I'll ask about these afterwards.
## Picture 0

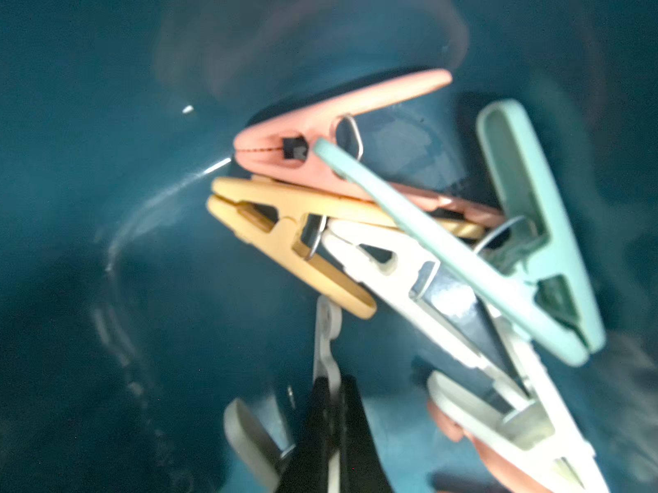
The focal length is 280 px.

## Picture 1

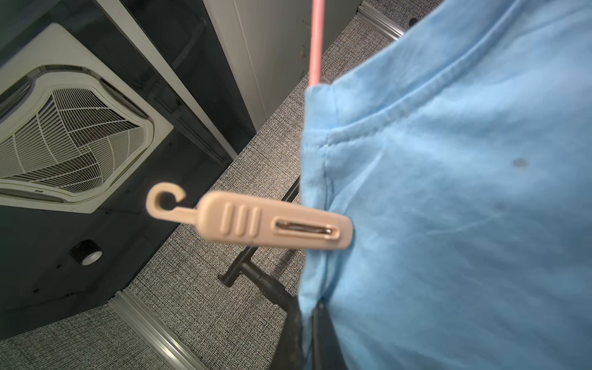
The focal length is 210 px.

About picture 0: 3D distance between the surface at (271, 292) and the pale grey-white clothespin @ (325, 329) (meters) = 0.022
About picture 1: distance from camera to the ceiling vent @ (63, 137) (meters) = 1.076
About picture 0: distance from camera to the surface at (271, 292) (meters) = 0.095
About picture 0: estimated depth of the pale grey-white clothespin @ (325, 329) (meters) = 0.094
